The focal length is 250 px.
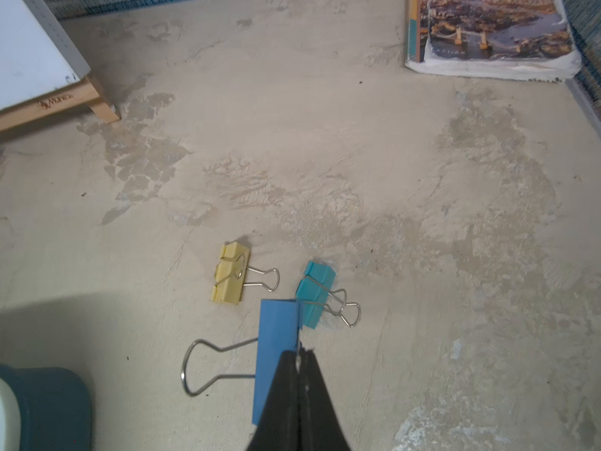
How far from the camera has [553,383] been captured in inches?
8.06

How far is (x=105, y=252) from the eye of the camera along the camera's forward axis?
0.263 meters

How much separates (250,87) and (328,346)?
0.301 m

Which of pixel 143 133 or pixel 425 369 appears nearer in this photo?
pixel 425 369

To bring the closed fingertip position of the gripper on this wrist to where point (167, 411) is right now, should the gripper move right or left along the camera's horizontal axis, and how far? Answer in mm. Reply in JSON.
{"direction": "left", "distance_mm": 111}

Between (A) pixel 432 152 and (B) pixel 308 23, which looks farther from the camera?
(B) pixel 308 23

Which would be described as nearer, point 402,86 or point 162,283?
point 162,283

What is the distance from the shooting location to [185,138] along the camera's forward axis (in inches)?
12.08

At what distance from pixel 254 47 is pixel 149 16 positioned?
7.47 inches

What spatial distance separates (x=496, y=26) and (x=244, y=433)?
0.499 metres

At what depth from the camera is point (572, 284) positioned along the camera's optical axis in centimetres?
22.8

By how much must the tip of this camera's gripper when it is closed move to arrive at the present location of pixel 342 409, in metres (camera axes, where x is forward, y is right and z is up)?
(0.111, 0.034, -0.089)

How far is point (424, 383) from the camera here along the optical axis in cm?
21.0

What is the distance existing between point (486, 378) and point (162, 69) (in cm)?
48.9

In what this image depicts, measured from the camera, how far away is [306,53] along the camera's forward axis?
1.127 ft

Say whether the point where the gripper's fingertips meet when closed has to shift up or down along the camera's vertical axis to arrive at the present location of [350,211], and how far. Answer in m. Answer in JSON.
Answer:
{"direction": "up", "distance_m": 0.064}

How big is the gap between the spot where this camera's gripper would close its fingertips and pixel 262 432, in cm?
3.6

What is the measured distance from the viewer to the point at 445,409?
8.00 inches

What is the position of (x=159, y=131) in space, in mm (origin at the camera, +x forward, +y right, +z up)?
(313, -176, 110)

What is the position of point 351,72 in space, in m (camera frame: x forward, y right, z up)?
(0.327, 0.066, 0.184)

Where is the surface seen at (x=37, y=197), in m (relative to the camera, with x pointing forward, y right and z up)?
(0.291, -0.308, 0.031)

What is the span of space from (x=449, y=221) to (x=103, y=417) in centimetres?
35.2

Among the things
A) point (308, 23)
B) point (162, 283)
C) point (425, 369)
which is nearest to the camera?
point (425, 369)

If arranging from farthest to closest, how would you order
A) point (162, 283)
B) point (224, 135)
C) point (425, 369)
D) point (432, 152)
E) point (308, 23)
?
1. point (308, 23)
2. point (224, 135)
3. point (432, 152)
4. point (162, 283)
5. point (425, 369)

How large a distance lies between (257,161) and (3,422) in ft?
0.845

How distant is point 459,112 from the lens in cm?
29.7

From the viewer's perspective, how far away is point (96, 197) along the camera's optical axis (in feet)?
0.939
